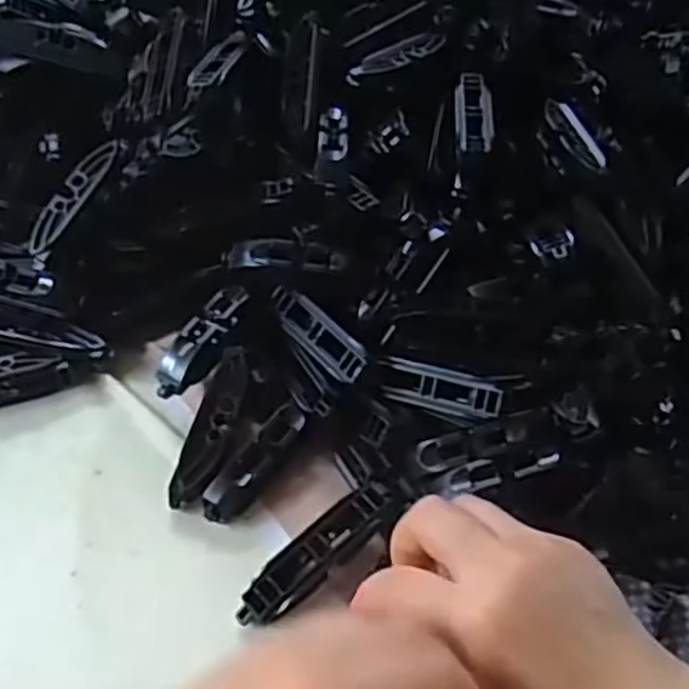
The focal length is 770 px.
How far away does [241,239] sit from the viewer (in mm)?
414

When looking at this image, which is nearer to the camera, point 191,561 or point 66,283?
point 191,561

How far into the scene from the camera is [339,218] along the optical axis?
404mm

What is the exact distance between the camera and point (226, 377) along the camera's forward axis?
1.218 ft

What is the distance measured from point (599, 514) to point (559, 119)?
0.214m

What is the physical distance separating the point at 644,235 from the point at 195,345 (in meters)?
0.238

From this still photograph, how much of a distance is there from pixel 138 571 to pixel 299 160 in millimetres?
223

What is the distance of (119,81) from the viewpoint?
42.8 centimetres

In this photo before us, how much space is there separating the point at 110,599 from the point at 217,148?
0.783 ft

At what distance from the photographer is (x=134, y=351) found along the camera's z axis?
1.355ft

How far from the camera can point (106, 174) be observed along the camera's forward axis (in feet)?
1.339

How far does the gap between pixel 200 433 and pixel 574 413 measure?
171mm

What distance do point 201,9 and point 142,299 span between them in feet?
0.563

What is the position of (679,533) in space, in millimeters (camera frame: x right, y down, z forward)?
(149, 84, 341)

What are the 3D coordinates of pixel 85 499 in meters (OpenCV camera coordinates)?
(-0.118, 0.070, 0.352)

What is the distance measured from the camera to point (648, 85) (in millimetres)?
474

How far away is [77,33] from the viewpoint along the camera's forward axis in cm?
44.1

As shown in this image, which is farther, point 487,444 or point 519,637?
point 487,444

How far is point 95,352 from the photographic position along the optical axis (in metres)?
0.392

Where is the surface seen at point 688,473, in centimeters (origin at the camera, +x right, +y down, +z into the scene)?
(15.4, 5.8, 34.3)

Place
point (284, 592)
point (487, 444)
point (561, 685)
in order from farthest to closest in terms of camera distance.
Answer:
point (487, 444) > point (284, 592) > point (561, 685)

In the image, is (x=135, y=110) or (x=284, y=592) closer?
(x=284, y=592)

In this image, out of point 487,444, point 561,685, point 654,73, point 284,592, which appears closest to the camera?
point 561,685
